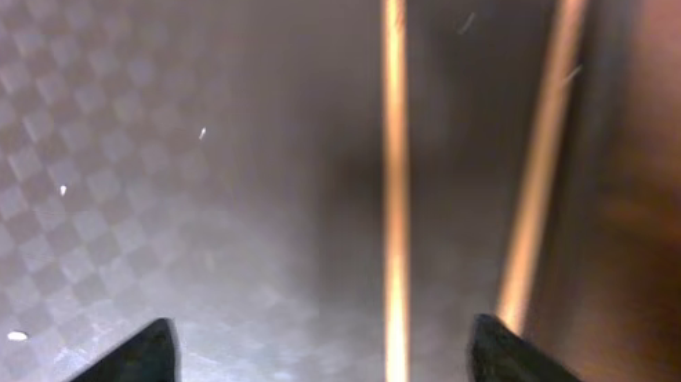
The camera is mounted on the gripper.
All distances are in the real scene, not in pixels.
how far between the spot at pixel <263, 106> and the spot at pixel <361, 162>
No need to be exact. 49mm
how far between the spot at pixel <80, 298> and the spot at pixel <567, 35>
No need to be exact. 242mm
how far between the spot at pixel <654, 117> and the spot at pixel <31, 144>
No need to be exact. 280mm
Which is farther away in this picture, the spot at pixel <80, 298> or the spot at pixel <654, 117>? the spot at pixel <654, 117>
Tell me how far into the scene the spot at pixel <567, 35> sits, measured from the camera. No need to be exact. 209mm
